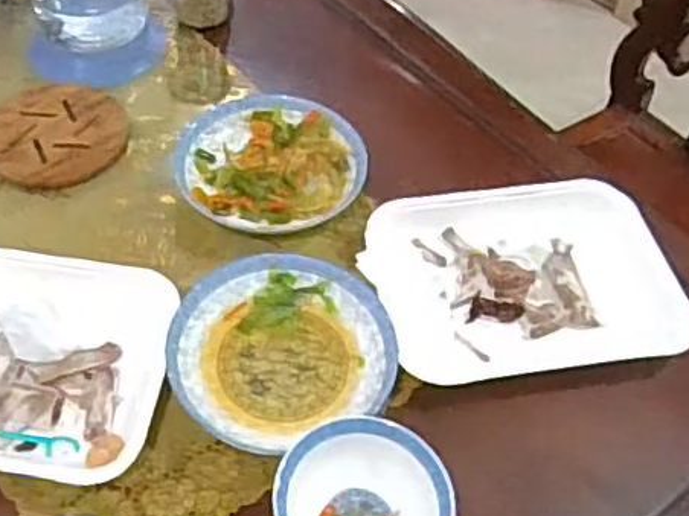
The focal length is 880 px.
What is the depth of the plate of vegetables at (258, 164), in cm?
85.1
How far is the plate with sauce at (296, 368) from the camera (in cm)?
70.4
